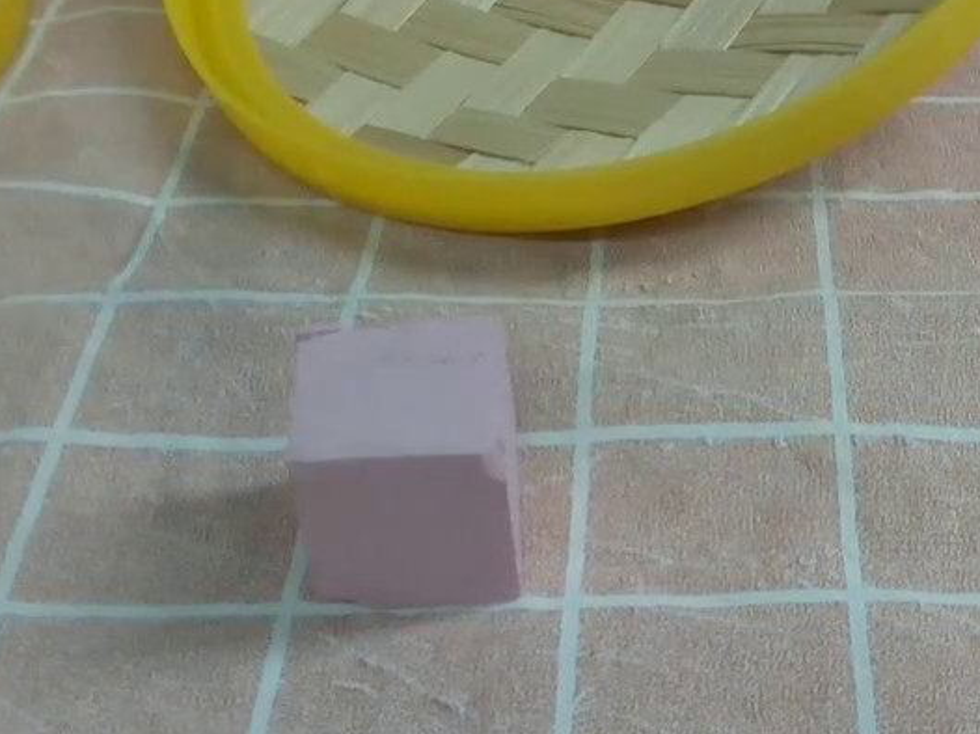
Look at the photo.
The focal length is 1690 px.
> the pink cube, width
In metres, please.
Looks like 0.034 m.
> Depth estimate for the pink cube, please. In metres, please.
Estimated at 0.268 m.
